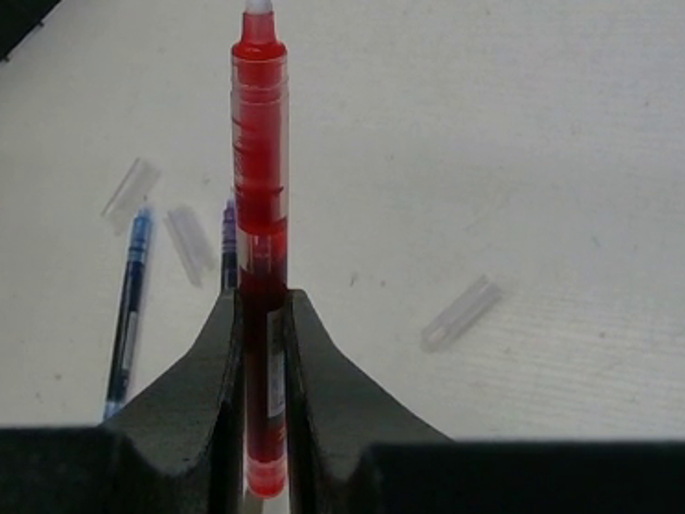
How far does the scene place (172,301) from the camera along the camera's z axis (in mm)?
381

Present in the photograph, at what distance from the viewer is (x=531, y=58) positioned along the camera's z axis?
36.9 centimetres

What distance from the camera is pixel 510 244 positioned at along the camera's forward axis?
0.347 m

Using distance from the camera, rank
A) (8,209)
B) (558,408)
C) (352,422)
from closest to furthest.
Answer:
(352,422) → (558,408) → (8,209)

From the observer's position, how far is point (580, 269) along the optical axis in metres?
0.336

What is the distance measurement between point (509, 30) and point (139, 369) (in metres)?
0.261

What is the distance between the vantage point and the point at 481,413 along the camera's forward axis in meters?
0.330

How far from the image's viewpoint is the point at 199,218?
391 millimetres

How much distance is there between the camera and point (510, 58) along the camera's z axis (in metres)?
0.372

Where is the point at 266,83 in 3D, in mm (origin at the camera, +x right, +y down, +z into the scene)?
(-12, -27, 113)

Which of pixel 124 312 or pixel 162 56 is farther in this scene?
pixel 162 56

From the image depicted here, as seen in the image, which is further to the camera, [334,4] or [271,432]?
[334,4]

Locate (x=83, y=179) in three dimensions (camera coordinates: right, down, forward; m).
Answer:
(-0.154, -0.046, 0.418)

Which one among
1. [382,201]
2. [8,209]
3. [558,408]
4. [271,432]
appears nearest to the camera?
[271,432]

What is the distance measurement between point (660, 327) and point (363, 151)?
0.159m

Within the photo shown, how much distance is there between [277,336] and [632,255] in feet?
0.772

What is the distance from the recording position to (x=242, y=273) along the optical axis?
13.7cm

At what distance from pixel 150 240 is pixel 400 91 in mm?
158

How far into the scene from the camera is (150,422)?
0.278ft

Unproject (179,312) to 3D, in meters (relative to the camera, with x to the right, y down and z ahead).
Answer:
(-0.086, 0.029, 0.379)

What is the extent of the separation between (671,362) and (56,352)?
0.995 ft

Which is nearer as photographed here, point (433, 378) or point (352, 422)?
point (352, 422)

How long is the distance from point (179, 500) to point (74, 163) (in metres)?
0.404
